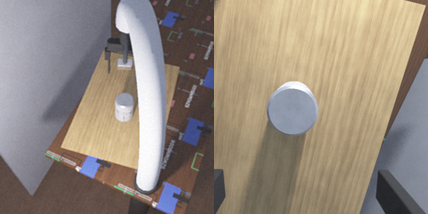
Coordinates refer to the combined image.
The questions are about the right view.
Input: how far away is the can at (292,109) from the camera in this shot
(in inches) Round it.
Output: 10
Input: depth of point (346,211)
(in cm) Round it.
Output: 43
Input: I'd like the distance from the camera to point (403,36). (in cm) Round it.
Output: 37
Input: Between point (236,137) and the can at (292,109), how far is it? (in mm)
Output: 181
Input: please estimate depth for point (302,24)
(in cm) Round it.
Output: 34
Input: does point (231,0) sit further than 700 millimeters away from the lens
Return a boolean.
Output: false
